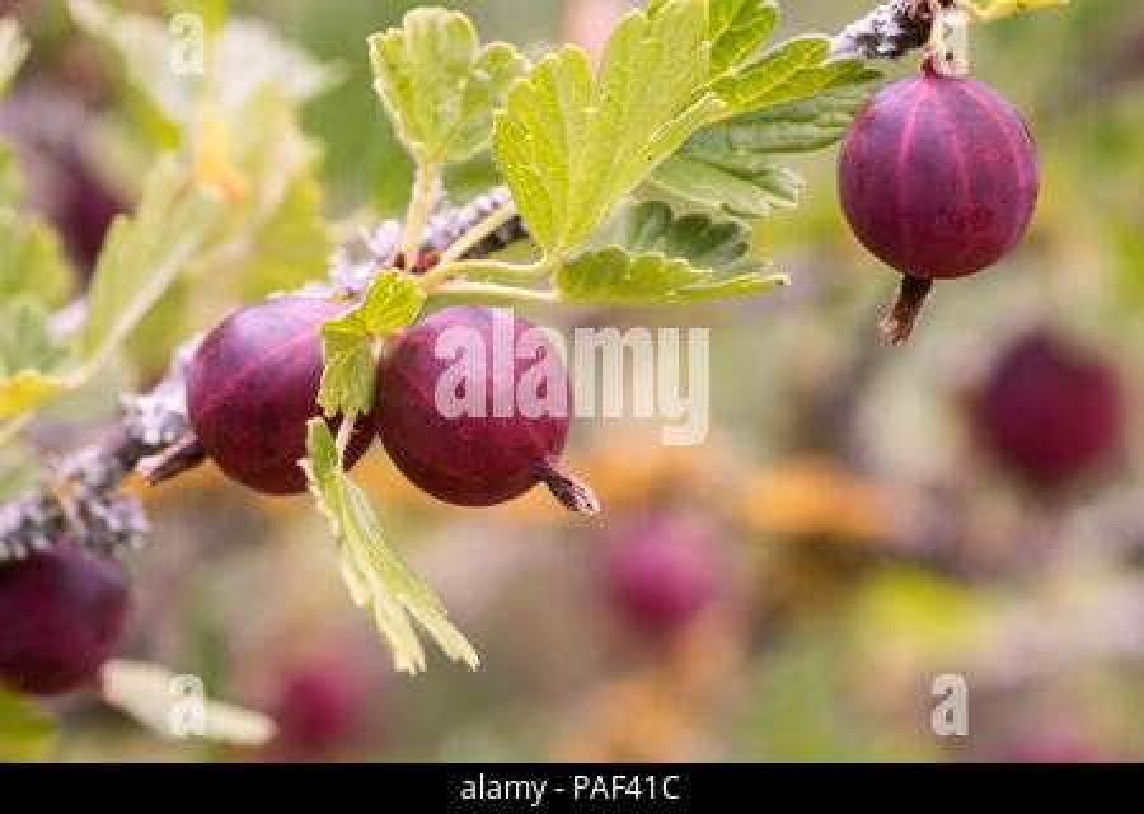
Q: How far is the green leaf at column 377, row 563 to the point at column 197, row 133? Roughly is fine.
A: 11 centimetres
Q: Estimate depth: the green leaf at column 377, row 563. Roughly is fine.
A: 19 centimetres
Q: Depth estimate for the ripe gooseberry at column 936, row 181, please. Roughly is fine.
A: 20 centimetres
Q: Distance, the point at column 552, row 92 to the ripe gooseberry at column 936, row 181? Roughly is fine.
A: 4 centimetres
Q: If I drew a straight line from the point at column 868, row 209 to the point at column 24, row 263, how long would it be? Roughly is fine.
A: 11 centimetres
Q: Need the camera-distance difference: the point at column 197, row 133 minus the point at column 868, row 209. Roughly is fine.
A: 9 centimetres
